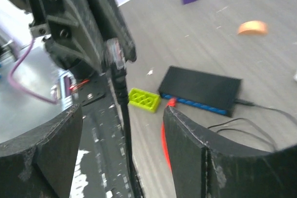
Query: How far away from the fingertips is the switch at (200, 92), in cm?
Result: 26.8 cm
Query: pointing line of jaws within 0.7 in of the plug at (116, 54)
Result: no
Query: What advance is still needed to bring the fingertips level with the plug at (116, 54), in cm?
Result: 1.2 cm
